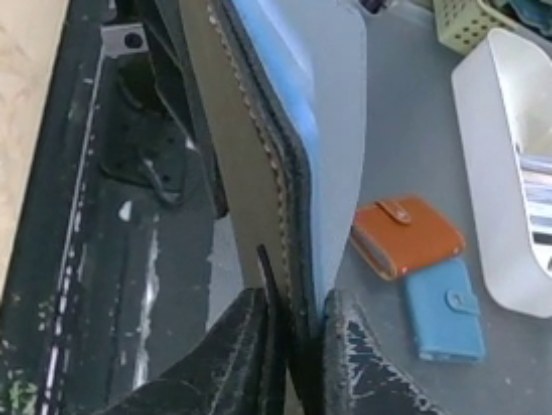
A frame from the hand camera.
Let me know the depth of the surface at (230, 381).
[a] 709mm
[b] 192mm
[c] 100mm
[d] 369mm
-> c
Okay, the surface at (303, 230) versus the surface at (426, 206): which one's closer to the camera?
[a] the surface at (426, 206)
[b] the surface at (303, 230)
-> b
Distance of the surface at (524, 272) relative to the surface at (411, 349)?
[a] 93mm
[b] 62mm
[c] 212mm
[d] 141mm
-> d
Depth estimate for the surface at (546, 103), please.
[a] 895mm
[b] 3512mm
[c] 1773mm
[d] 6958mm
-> a
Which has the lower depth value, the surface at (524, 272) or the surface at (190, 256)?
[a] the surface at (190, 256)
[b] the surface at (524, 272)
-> a
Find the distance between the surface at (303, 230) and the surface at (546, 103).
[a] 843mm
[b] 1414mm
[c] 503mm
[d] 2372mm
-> a
